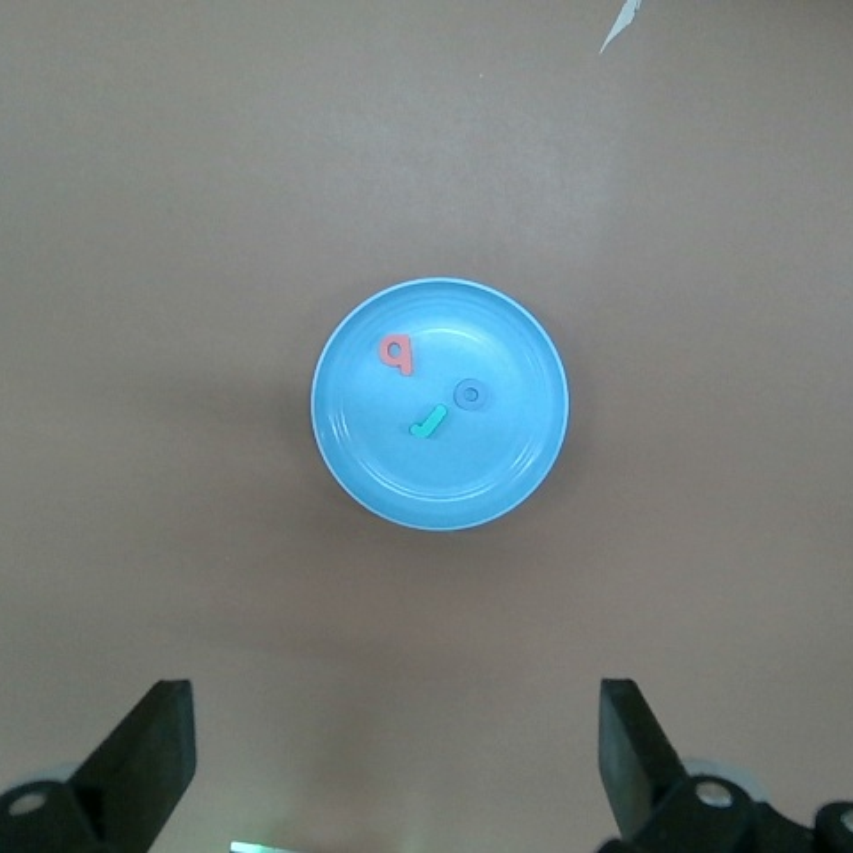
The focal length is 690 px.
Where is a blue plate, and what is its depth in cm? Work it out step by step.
Pixel: (439, 391)
Edges: (311, 405), (567, 405)
Size in the image = 567 - 311 = 256 px
True size ≈ 19.7 cm
Distance = focal length · true size / size in the image = 690 · 19.7 / 256 = 53.1 cm
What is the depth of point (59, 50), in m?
0.49
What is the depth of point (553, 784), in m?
0.64
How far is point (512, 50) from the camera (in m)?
0.49
